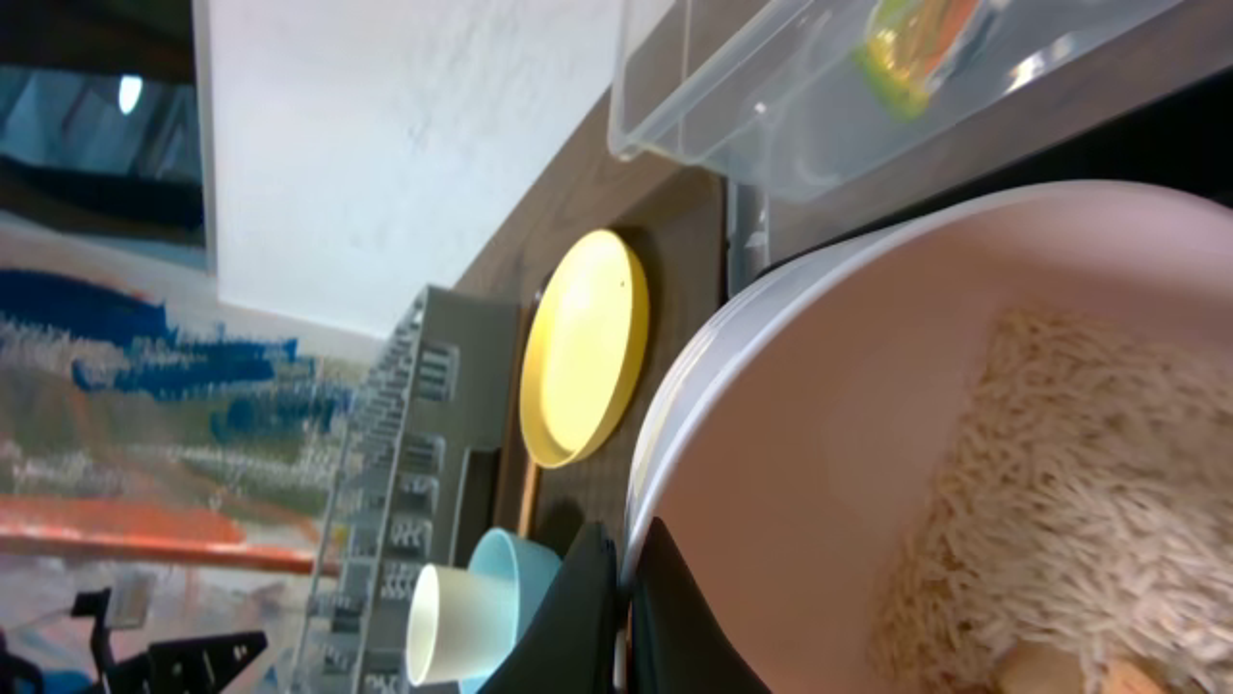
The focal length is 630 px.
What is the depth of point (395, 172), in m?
0.767
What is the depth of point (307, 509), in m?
1.099
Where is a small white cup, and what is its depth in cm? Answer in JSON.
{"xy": [465, 604], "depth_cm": 41.1}
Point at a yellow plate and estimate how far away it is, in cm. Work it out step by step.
Pixel: (588, 328)
Opposite edges: (551, 467), (617, 237)
Apparent size = √((617 - 551)² + (467 - 237)²) = 239 px
True size ≈ 18.1 cm
Distance from the camera = focal length × true size / apparent size = 630 × 18.1 / 239 = 47.7 cm
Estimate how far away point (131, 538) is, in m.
0.973
